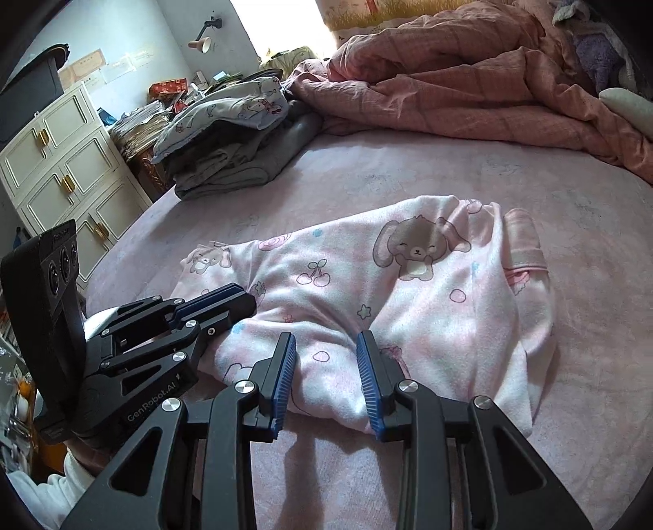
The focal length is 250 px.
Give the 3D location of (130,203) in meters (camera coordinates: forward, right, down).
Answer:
(0.989, -1.036, -0.381)

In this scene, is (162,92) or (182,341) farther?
(162,92)

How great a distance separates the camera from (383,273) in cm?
13.2

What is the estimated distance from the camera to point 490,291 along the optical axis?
0.095m

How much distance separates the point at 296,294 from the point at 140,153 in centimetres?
133.5

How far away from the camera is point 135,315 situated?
0.139 metres

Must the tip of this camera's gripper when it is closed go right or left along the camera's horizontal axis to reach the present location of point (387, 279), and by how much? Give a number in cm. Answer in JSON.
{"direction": "right", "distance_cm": 3.1}

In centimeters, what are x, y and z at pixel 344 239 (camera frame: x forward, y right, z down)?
(14.9, 1.1, -2.1)

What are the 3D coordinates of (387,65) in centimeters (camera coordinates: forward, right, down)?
(33.1, 11.3, -38.5)

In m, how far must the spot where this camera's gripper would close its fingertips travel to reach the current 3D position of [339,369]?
0.020

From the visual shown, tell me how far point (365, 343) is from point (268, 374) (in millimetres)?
44

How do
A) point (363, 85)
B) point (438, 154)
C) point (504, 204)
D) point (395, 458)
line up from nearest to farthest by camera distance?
point (395, 458) → point (504, 204) → point (438, 154) → point (363, 85)

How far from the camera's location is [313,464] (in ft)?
0.306

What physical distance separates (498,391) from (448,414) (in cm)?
3.4

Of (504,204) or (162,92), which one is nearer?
(504,204)

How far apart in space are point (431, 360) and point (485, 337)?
26 millimetres

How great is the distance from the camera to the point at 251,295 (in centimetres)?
16.2

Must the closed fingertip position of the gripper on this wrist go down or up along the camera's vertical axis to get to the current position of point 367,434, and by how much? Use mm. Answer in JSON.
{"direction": "down", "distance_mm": 36}

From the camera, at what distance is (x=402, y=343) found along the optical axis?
0.107 metres

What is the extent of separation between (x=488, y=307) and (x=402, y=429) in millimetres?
64

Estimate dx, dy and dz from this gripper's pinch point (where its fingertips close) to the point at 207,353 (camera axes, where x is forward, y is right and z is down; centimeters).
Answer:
(0.7, -7.4, 1.1)

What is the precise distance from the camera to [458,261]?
0.380 ft

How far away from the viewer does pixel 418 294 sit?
118 millimetres

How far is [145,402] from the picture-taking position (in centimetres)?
7.9

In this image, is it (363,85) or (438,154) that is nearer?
(438,154)

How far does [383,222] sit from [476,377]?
0.098 meters

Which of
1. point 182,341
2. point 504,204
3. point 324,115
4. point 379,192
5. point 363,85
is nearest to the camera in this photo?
point 182,341
